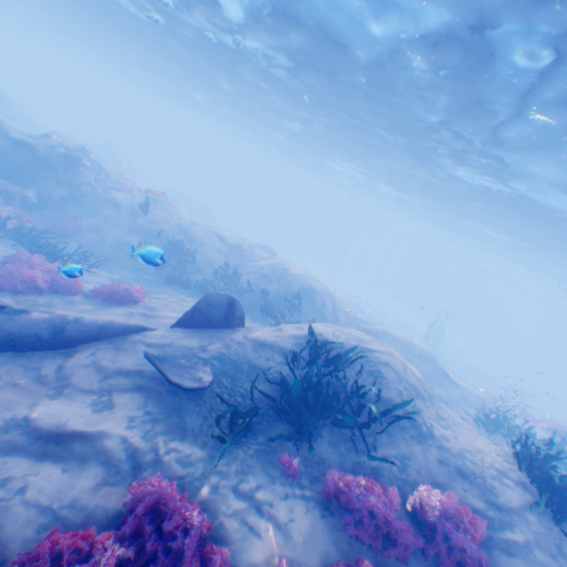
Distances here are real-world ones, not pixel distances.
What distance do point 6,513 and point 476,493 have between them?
7298 mm

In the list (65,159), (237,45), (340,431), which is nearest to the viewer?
(340,431)

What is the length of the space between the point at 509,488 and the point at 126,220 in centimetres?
1830

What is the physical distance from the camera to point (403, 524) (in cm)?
558

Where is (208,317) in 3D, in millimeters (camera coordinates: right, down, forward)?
(-1901, 838, 9435)

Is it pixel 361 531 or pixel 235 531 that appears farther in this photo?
pixel 361 531

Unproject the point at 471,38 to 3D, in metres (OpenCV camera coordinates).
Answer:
(5.82, -7.59, 10.64)

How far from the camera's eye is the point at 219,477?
548 cm

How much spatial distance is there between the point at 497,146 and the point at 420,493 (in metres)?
16.6

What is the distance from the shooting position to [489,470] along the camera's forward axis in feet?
24.7

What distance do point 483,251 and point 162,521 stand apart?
5167 cm

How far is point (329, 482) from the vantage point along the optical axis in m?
5.77

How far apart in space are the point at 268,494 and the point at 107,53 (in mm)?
44527

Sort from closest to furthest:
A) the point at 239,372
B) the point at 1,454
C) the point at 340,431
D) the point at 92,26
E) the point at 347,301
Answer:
the point at 1,454
the point at 340,431
the point at 239,372
the point at 92,26
the point at 347,301

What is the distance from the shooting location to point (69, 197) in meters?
18.9

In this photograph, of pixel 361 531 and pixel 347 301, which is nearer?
pixel 361 531

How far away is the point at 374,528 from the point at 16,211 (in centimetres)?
1814

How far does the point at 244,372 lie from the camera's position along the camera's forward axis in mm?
7931

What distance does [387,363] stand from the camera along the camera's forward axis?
9.02 metres

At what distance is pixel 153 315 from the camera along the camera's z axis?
9.88m

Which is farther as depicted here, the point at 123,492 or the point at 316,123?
the point at 316,123

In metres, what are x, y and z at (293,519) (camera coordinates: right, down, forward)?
(0.16, 3.28, 5.33)

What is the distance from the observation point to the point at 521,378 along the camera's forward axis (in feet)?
155
